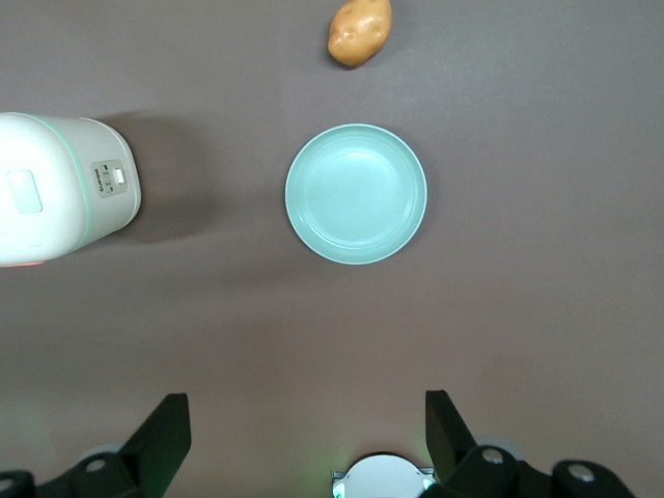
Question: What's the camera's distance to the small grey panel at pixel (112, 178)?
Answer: 19.8 inches

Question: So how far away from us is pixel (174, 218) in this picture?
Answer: 23.8 inches

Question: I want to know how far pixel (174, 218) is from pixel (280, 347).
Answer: 10.4 inches

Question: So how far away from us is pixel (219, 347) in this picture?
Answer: 26.1 inches

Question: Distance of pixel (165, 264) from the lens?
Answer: 24.6 inches

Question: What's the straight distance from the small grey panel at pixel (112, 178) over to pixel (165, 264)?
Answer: 6.6 inches

